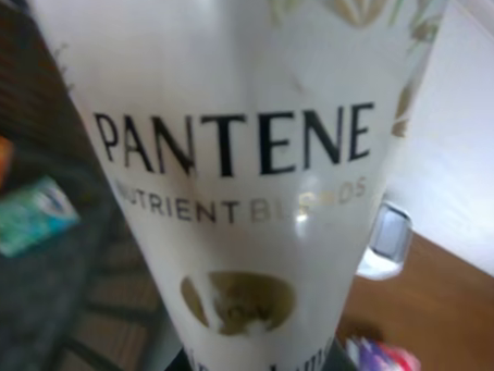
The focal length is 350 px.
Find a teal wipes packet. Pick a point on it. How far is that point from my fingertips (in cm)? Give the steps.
Where the fingertips would meet: pixel (262, 300), depth ≈ 9.5 cm
Teal wipes packet: pixel (33, 213), depth ≈ 37.1 cm
Forward = object depth - fingertip depth = 37.1 - 9.5 = 27.6 cm
Right of the fingertips ≈ -24.6 cm
Down from the fingertips ≈ 0.6 cm
Total distance = √(forward² + right² + down²) = √(27.6² + (-24.6)² + 0.6²) = 37.0 cm
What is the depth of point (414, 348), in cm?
65.8
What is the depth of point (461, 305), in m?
0.77
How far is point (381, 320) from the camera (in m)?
0.64
